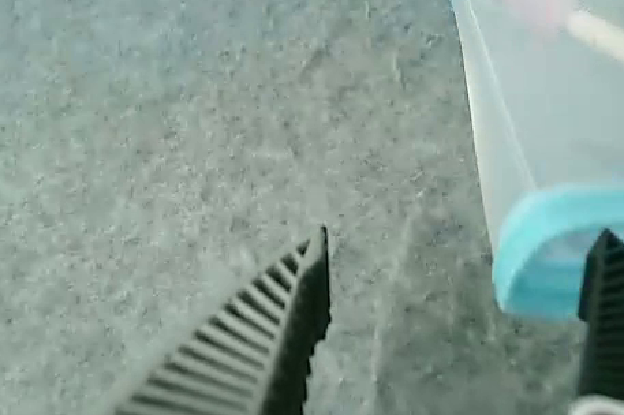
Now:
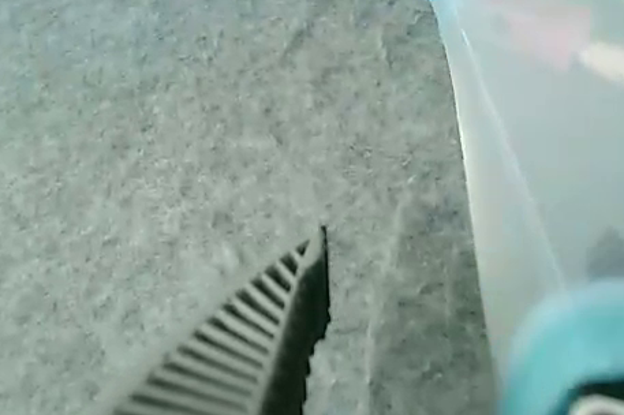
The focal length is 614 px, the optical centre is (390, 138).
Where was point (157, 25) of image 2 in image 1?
[183, 38]
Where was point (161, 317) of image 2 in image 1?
[179, 314]
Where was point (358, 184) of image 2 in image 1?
[370, 197]
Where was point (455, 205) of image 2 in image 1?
[460, 220]
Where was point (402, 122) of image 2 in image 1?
[413, 140]
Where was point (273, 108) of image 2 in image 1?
[292, 122]
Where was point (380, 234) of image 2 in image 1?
[389, 243]
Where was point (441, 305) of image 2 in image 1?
[445, 312]
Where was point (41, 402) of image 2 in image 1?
[61, 390]
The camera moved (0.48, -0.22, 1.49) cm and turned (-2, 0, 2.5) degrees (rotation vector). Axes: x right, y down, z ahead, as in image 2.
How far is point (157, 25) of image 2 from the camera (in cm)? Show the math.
Match in image 1: (183, 38)
Lens distortion: small
With the camera's turn undone = (183, 38) rotated by (2, 0, -2.5) degrees = (177, 25)
Shift in x = 177 - 157 = 20 px
Pixels from centre = 177 - 390 = -213 px
Depth = (focal length * move right - pixels from centre * move ahead) / shift = (614 * 0.48 - (-213) * 1.49) / 20 = (294.72 - (-317.37)) / 20 = 612.09 / 20 = 30.6 cm
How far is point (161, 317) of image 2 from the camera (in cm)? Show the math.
Match in image 1: (179, 314)
Lens distortion: small
With the camera's turn undone = (179, 314) rotated by (2, 0, -2.5) degrees = (188, 300)
Shift in x = 188 - 161 = 27 px
Pixels from centre = 188 - 390 = -202 px
Depth = (focal length * move right - pixels from centre * move ahead) / shift = (614 * 0.48 - (-202) * 1.49) / 27 = (294.72 - (-300.98)) / 27 = 595.7 / 27 = 22.1 cm
